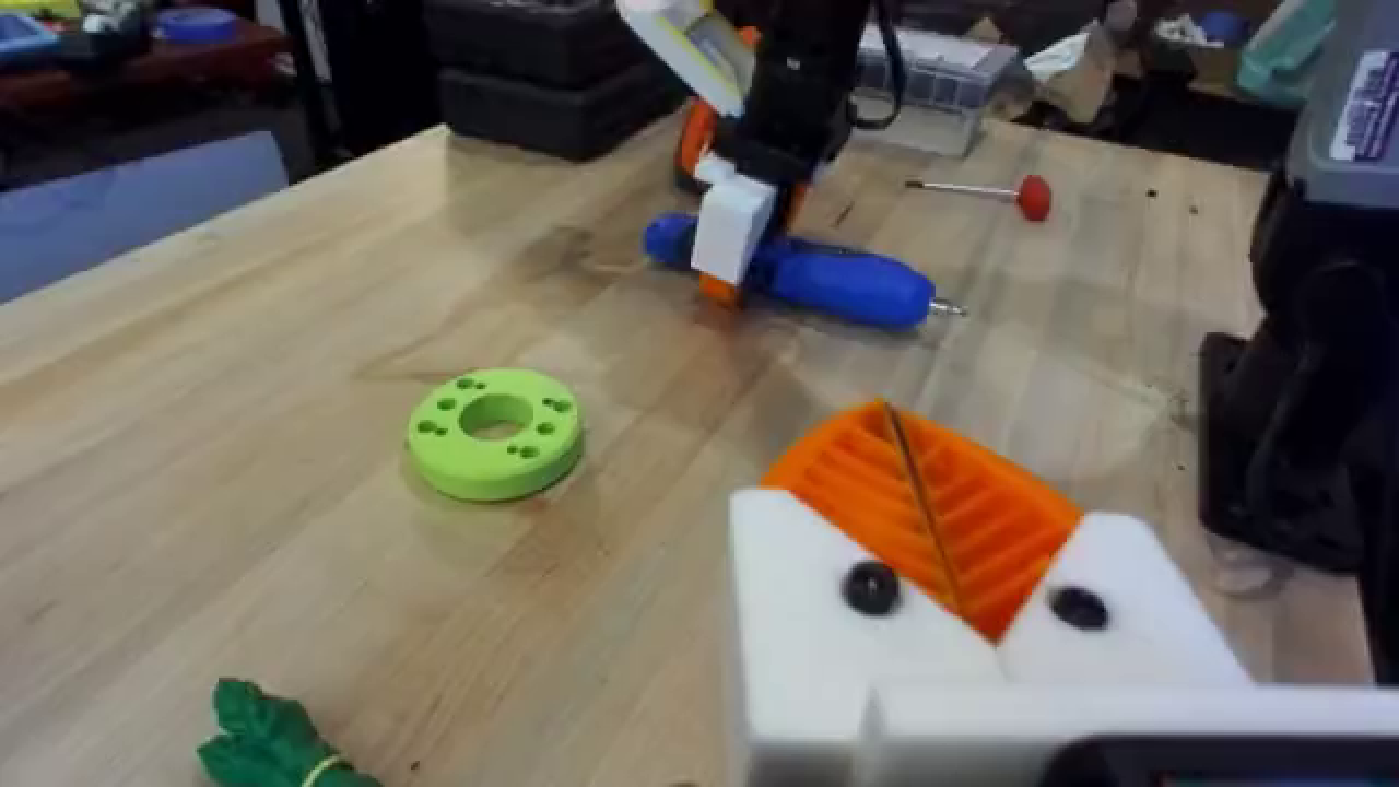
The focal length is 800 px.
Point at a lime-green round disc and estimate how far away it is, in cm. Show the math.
Pixel: (497, 423)
Endpoints: (407, 435), (582, 435)
Span in the image = 582 - 407 = 175 px
Actual span ≈ 8.7 cm
Distance = focal length * actual span / span in the image = 800 * 8.7 / 175 = 39.8 cm
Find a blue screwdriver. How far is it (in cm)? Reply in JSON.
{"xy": [853, 285], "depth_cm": 51.4}
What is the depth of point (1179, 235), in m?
0.68
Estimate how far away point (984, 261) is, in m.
0.62
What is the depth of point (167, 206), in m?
1.39
